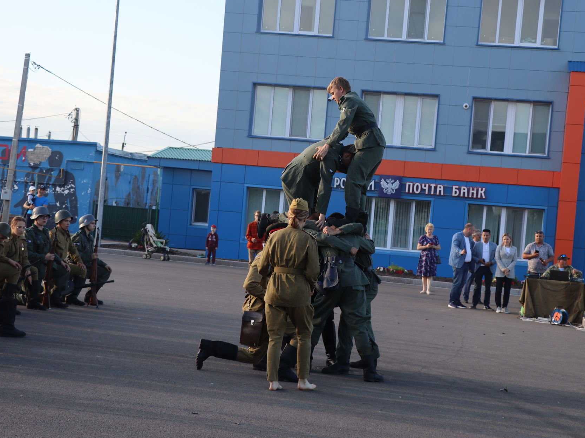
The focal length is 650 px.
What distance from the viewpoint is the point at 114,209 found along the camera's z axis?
33.3 m

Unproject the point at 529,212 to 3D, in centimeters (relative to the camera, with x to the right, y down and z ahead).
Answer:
(899, -23, 2447)

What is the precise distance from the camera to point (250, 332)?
22.8 ft

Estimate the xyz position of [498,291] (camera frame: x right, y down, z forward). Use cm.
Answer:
(504, 178, 1579)

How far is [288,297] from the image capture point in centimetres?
641

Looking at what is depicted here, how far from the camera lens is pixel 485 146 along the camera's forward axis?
24.8 meters

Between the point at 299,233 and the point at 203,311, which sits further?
the point at 203,311

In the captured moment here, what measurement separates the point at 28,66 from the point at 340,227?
2488 centimetres

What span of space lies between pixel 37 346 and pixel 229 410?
321 centimetres

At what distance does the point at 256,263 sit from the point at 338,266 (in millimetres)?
979

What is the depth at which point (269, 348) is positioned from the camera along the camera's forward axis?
21.3ft

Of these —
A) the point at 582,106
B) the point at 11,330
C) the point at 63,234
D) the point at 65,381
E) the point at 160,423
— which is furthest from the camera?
the point at 582,106

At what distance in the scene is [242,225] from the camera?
25.6 meters

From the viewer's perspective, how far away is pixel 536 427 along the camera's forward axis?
584cm

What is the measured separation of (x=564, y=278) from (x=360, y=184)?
853 centimetres

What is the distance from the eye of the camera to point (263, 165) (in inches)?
1002

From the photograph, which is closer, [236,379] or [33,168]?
[236,379]

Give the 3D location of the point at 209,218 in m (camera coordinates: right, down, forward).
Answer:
(-3.27, -0.03, 25.75)

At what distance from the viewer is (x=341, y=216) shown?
7669mm

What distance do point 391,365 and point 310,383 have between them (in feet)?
6.12

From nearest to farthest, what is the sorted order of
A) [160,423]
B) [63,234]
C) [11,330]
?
[160,423] < [11,330] < [63,234]

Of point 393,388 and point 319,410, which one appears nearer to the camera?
point 319,410

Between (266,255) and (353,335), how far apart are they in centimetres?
149
